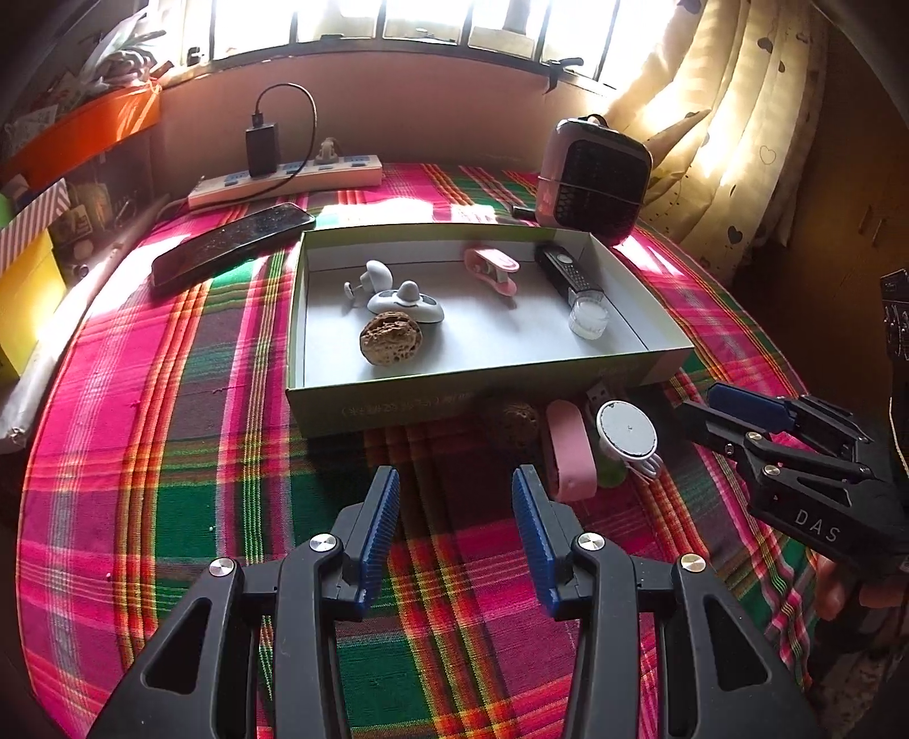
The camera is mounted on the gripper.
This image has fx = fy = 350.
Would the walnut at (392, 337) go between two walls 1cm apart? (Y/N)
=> N
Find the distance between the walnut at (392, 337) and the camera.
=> 16.7cm
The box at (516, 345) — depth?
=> 21.6cm
